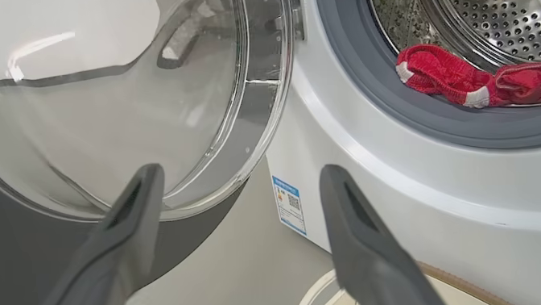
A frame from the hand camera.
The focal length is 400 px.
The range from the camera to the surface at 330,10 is 45.8cm.
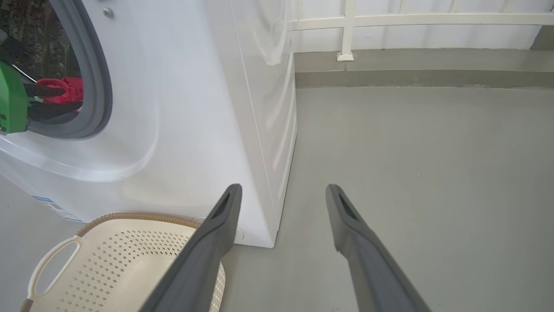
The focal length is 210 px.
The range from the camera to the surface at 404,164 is 56.0cm.
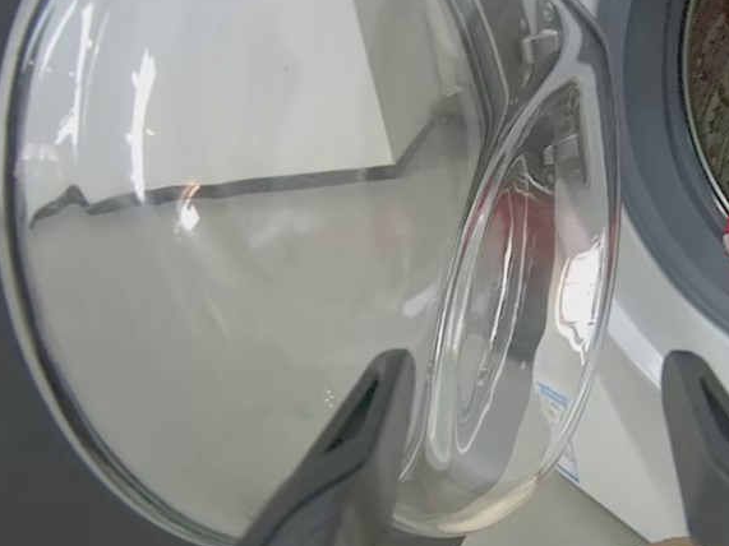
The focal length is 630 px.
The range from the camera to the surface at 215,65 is 21.5cm.
